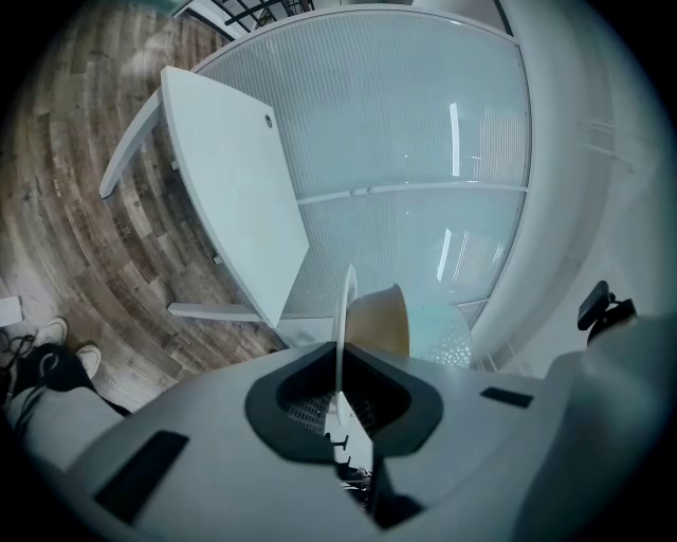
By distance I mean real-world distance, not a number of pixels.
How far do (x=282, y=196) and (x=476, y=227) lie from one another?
1281 mm

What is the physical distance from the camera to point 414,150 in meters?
0.711

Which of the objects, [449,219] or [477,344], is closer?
[449,219]

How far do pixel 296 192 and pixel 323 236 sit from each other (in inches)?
13.04

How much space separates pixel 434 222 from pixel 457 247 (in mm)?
309

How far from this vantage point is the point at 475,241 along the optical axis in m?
0.997

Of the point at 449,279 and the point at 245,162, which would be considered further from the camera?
the point at 449,279

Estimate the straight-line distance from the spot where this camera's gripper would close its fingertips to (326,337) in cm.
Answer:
182.0

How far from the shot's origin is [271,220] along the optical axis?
577 millimetres

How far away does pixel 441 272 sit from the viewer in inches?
46.41

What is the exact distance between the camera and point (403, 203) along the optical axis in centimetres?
89.6

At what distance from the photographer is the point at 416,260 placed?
1126 millimetres

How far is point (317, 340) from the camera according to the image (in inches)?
71.80

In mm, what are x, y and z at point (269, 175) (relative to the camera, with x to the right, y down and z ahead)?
(-282, -380, 564)

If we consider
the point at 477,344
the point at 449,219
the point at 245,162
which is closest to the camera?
the point at 245,162

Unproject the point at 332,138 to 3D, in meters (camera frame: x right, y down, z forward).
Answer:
(-0.033, -0.695, 0.710)

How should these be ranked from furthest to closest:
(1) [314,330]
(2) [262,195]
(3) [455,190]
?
(1) [314,330]
(3) [455,190]
(2) [262,195]

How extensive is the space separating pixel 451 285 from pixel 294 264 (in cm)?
132.4

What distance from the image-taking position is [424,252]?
42.63 inches

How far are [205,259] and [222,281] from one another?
0.220 metres

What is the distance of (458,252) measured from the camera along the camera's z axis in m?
1.062

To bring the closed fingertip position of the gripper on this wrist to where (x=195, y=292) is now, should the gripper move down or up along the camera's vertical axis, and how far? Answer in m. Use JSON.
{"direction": "down", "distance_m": 0.107}

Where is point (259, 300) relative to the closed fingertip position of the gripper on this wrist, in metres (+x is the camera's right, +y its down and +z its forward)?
(-0.258, 0.046, 0.360)

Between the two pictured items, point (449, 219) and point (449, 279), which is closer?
point (449, 219)

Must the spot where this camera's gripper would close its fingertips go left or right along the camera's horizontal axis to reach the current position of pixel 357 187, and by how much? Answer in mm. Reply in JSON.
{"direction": "right", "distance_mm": 97}

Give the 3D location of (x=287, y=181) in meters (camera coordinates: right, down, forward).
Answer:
(-0.261, -0.442, 0.729)

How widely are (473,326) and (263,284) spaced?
7.865 feet
